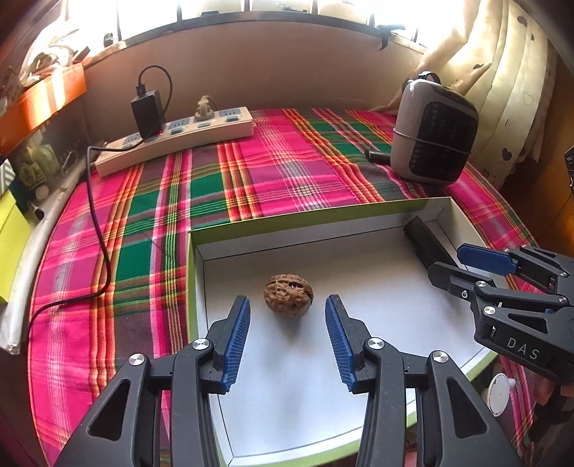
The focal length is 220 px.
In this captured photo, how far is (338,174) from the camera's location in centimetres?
24.5

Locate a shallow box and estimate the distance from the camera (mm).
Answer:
(359, 230), 180 mm

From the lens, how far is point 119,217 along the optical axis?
0.623 feet

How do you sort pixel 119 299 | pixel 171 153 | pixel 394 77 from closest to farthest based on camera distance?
pixel 119 299
pixel 171 153
pixel 394 77

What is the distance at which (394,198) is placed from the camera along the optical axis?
8.84 inches

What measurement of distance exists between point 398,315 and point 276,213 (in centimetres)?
13.1

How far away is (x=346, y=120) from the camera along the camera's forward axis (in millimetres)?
369

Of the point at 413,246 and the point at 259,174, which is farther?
the point at 259,174

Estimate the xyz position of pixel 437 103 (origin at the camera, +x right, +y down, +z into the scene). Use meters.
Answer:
(0.158, -0.140, 0.165)

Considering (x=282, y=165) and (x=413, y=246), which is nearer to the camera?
(x=413, y=246)

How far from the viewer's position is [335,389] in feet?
0.351

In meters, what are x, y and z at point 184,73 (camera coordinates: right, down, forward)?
(-0.205, -0.327, 0.328)

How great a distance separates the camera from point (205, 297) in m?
0.142

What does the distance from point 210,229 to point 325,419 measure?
140mm

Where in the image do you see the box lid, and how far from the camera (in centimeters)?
(287, 219), 15.2 centimeters

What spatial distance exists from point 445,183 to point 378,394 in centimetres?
28.9

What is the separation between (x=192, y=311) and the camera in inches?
4.24

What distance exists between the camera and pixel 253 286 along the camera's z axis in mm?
150

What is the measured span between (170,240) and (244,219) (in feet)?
0.224
